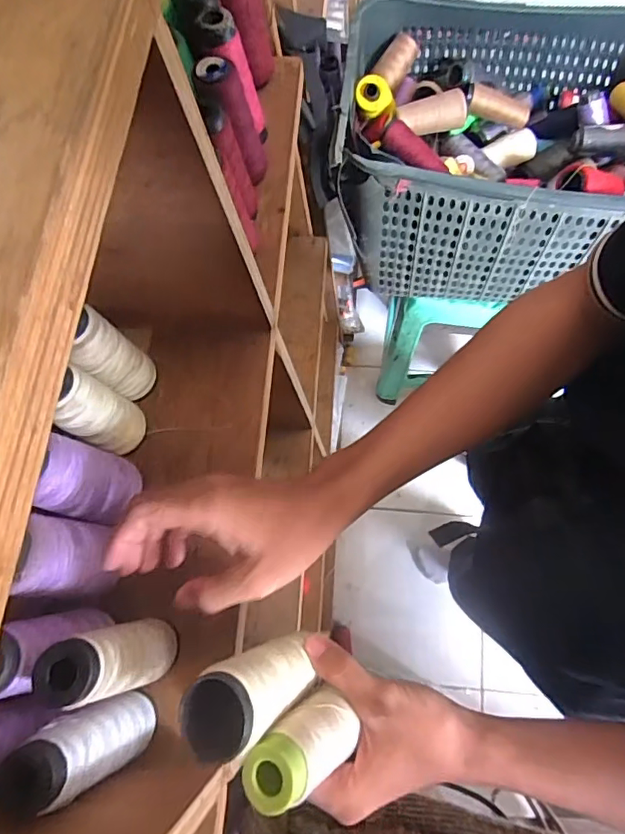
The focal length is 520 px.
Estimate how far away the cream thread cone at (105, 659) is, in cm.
30.7
